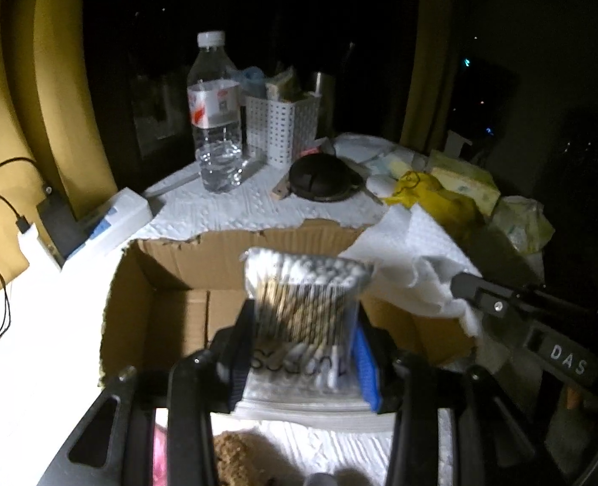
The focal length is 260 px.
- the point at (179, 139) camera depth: 484 mm
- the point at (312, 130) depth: 420 mm
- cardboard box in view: Y
